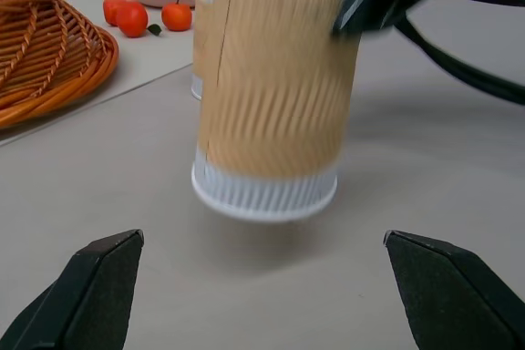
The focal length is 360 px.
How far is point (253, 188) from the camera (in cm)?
15.9
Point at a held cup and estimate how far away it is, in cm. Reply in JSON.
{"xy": [270, 119], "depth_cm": 14.6}
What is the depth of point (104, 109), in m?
0.330
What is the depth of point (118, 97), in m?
0.347
